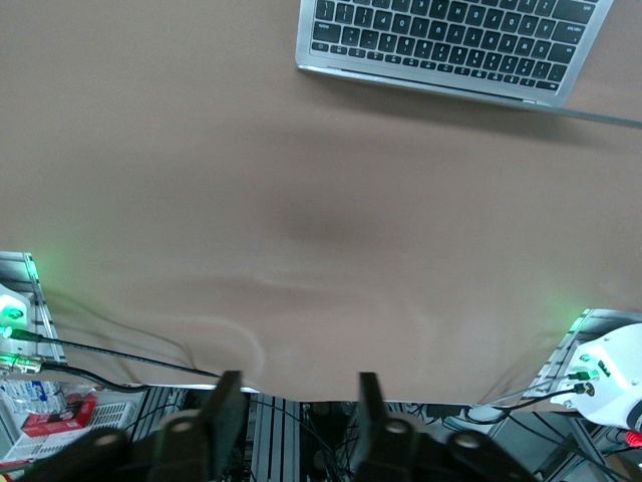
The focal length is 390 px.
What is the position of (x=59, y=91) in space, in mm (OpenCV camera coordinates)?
(-274, -159, 399)

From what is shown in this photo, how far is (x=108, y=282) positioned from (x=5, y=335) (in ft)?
0.554

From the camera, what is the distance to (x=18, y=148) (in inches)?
16.81

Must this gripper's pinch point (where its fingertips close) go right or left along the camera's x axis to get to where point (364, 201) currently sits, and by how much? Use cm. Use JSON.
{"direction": "right", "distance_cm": 6.1}

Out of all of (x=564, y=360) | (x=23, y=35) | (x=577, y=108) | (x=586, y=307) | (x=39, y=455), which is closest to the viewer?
(x=23, y=35)

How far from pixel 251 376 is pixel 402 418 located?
576 mm

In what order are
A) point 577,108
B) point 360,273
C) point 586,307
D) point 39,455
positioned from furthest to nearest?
point 39,455, point 586,307, point 360,273, point 577,108

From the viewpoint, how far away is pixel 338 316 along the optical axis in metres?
0.594

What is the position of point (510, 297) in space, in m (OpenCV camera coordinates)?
(0.289, 0.081, 0.601)

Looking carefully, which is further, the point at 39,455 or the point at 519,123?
the point at 39,455

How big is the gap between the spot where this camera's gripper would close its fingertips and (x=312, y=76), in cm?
34.0

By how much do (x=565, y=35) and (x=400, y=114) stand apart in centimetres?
18.0

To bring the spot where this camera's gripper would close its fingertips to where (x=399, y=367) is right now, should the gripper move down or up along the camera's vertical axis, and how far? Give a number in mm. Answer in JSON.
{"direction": "down", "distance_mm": 147}

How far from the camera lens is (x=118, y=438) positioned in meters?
0.107

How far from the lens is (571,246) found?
0.555 metres

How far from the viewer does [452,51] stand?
39.6 centimetres

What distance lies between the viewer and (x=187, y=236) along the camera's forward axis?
50.1 centimetres

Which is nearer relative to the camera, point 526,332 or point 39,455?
point 526,332

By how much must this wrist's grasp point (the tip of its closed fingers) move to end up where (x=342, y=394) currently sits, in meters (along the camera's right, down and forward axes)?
(0.043, 0.204, 0.531)

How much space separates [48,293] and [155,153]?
0.277 metres

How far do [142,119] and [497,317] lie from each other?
0.575m

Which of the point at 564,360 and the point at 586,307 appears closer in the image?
the point at 586,307

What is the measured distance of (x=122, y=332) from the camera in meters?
0.585

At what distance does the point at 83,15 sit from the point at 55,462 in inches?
16.27

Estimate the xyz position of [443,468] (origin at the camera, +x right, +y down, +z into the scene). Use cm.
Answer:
(3.2, 6.0, 10.4)

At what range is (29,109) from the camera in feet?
1.333

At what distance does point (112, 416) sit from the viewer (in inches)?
63.23
